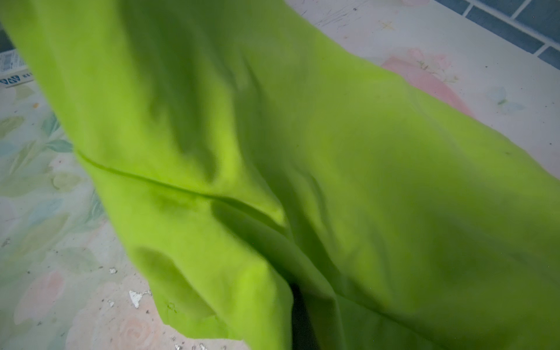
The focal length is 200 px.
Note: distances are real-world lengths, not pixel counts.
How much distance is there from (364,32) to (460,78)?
15.3 centimetres

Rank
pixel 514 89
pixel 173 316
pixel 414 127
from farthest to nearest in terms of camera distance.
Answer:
pixel 514 89 > pixel 414 127 > pixel 173 316

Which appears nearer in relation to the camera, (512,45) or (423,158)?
(423,158)

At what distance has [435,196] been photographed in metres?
0.17

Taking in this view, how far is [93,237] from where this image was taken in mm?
198

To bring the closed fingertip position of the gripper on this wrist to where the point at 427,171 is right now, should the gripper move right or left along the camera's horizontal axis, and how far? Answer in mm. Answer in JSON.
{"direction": "right", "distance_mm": 125}

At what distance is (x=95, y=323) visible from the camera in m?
0.17

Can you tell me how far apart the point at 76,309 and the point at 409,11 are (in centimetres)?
57.1

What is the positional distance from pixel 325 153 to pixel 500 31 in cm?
42.4

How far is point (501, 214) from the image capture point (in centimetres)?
16.5

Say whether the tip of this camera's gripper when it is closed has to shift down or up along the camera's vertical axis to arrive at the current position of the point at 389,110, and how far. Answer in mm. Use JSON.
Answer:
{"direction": "up", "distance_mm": 115}

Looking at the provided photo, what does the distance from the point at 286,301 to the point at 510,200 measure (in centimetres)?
22.1

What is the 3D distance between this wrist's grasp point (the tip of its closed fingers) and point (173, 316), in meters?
0.12

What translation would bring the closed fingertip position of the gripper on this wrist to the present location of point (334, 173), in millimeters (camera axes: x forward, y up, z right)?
(64, 57, 41)

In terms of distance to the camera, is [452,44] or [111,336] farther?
[452,44]

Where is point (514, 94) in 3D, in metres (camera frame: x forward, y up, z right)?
(0.270, 0.114, 0.314)

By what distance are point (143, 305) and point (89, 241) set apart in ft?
0.28

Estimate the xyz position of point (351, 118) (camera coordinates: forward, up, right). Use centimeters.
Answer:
(17.9, 5.4, 6.0)

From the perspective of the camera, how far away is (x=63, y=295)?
180mm

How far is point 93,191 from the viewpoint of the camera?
21.6cm

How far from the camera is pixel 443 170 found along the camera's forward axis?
173mm

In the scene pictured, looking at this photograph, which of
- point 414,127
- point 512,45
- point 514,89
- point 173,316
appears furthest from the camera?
point 512,45

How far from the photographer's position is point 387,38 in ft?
1.02

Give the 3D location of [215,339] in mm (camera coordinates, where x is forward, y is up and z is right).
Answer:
(168, -125, -60)

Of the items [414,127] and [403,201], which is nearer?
[403,201]

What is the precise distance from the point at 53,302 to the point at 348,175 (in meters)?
0.28

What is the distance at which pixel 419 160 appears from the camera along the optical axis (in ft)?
0.57
